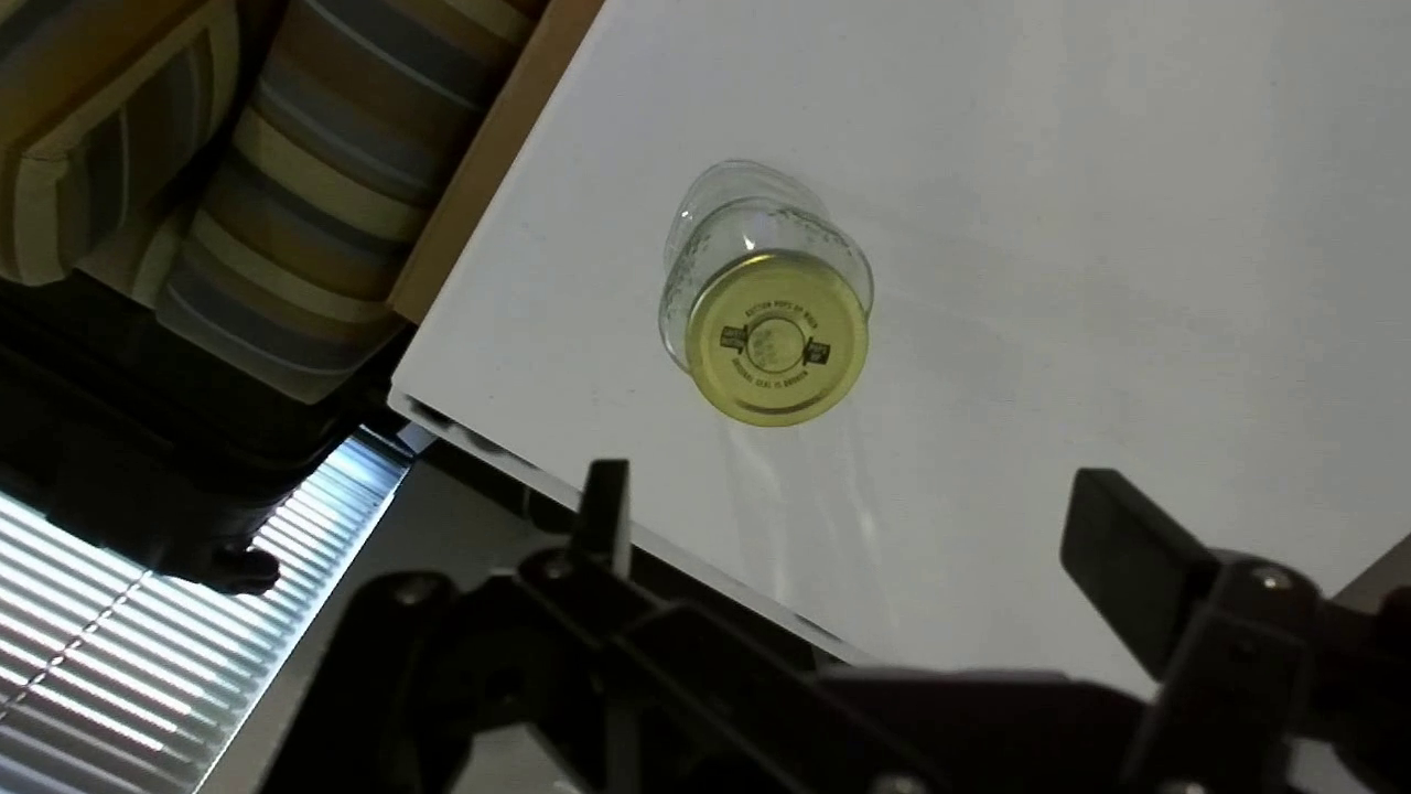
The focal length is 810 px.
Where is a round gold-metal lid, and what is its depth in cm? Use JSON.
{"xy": [776, 332], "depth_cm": 28.4}
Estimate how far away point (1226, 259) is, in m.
0.46
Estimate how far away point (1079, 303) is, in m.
0.47
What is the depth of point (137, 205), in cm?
45.7
